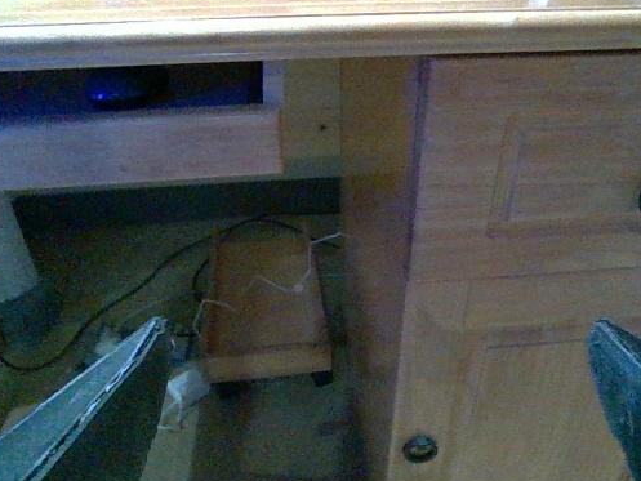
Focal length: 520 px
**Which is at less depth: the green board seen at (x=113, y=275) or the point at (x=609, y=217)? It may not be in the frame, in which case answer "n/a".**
n/a

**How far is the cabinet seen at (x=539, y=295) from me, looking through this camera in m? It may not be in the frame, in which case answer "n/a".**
0.468 m.

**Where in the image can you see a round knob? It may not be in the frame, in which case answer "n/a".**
(x=419, y=446)

